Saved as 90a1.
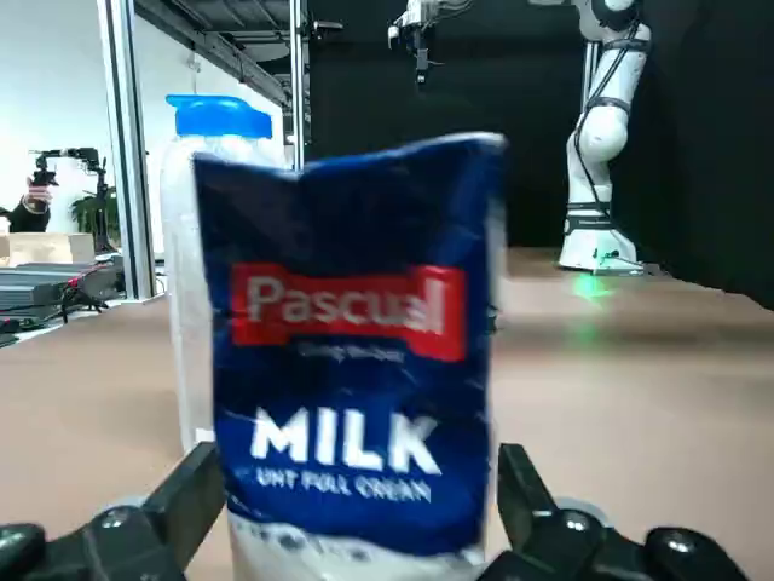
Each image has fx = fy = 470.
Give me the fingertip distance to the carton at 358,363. 54 mm
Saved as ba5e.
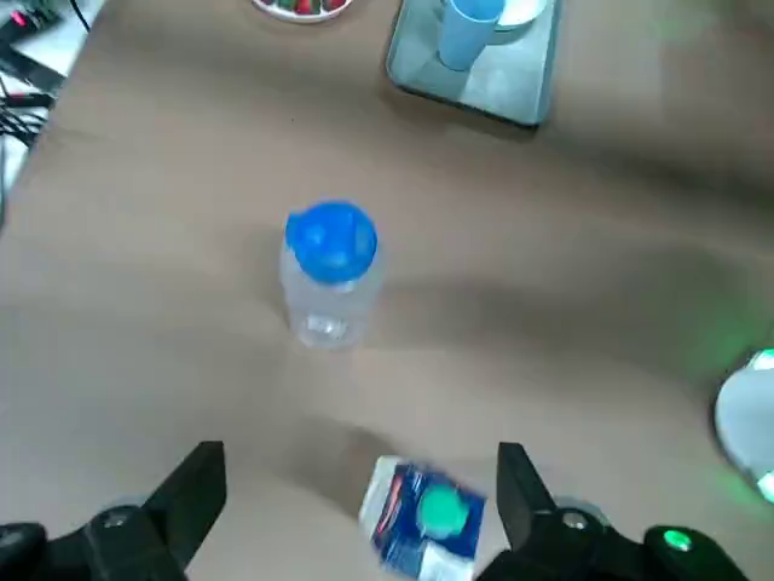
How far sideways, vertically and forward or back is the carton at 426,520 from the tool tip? Right: 33 mm, then down: 138 mm, then forward: 176 mm
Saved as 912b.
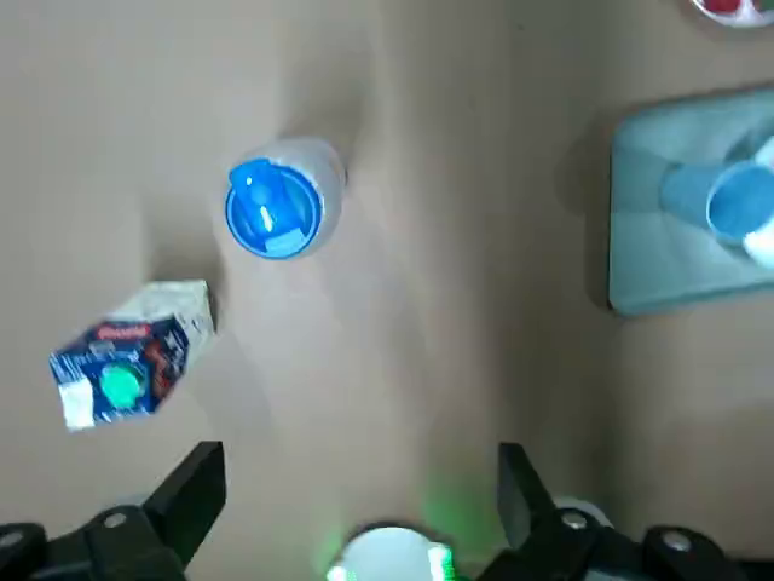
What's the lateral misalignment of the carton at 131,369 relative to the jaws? Left: 215 mm
